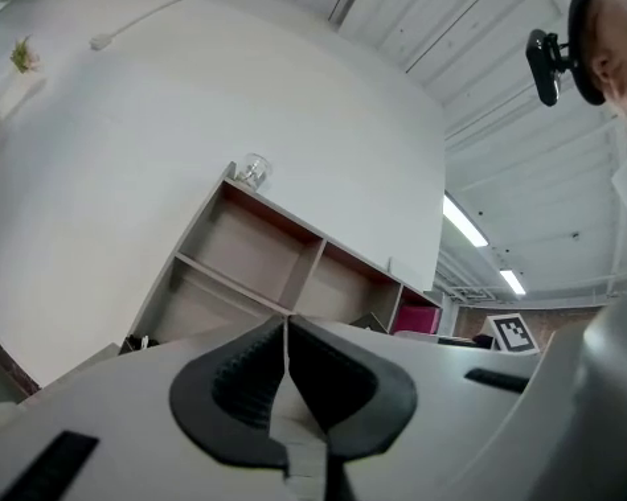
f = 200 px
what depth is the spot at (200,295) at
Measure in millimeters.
The spot at (200,295) sits about 512mm away.
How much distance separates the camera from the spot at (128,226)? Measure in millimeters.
Approximately 429mm.
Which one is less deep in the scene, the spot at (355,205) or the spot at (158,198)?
The nearer one is the spot at (158,198).
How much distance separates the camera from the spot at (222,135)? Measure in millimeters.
564mm.
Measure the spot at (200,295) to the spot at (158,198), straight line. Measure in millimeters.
About 314mm apart.
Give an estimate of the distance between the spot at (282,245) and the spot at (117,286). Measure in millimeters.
Close to 510mm.
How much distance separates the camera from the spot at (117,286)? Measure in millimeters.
Somewhere near 405mm.
